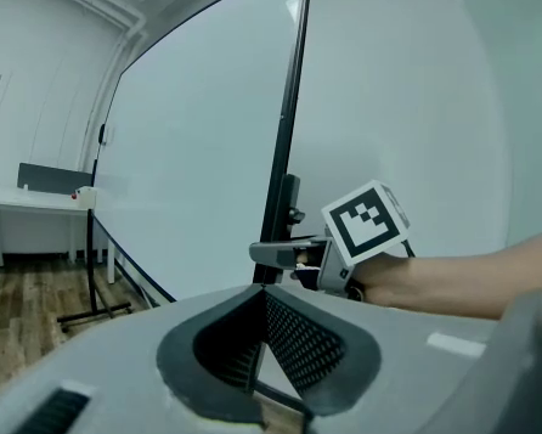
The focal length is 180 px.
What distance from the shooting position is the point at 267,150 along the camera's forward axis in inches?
11.38

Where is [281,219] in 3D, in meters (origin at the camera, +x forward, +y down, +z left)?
(0.273, 0.004, -0.015)

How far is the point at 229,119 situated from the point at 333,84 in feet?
2.12

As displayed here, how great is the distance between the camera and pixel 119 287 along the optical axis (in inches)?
55.18

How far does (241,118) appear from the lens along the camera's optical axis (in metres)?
0.31

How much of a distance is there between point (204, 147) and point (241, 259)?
0.715ft

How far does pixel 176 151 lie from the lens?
1.229 feet

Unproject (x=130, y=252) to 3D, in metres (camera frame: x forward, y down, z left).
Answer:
(0.523, 0.128, 0.468)

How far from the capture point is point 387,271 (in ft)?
0.58

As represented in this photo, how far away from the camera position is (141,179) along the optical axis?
1.546ft

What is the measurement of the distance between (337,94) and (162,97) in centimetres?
69.4

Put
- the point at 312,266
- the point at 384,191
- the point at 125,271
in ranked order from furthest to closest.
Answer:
the point at 125,271
the point at 312,266
the point at 384,191

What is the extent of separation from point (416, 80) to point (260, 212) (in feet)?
2.77

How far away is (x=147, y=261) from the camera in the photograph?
1.511 feet

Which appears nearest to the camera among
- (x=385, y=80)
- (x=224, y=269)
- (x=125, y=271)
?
(x=224, y=269)

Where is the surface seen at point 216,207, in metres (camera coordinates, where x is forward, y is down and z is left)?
(0.334, -0.017, 0.101)

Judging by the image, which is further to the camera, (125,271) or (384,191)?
(125,271)

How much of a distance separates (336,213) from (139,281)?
1.91m

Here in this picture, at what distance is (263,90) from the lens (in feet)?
0.96

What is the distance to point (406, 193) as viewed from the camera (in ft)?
1.89

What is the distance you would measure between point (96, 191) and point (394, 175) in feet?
4.65

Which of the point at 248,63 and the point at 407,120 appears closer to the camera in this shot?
the point at 248,63

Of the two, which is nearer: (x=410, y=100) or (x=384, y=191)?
(x=384, y=191)
